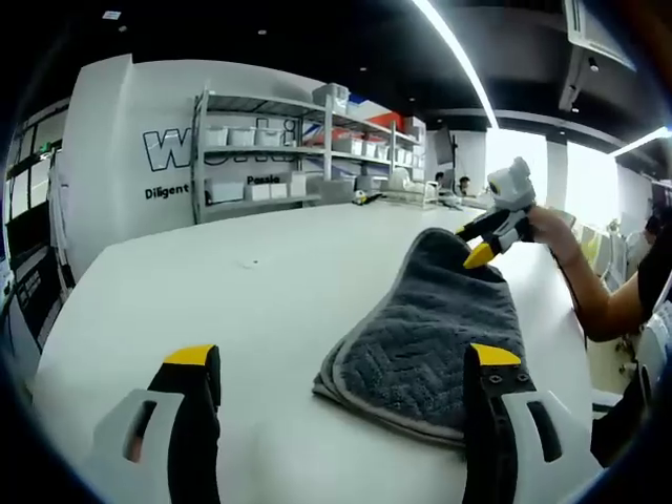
If you stretched a string from the spot at 448,228 straight to the spot at 495,281, how long would it be? Somewhere around 0.54 m.
How far would I have to move to get from the spot at 357,102 to the spot at 348,103 in a straight line? Close to 1.33 m.
Who's farther from the camera here, the spot at 444,302 or the spot at 448,228? The spot at 448,228 is more distant.
What depth does the camera see the spot at 254,109 at? It's roughly 2.14 m from the lens.
How far back from the lens is the spot at 495,281? Looks like 0.28 m.
